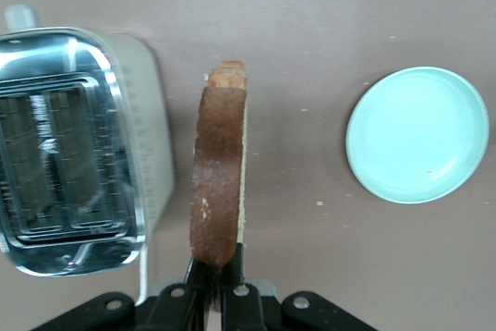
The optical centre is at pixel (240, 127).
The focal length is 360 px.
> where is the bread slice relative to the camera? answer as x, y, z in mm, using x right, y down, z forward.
(-9, 35, 141)
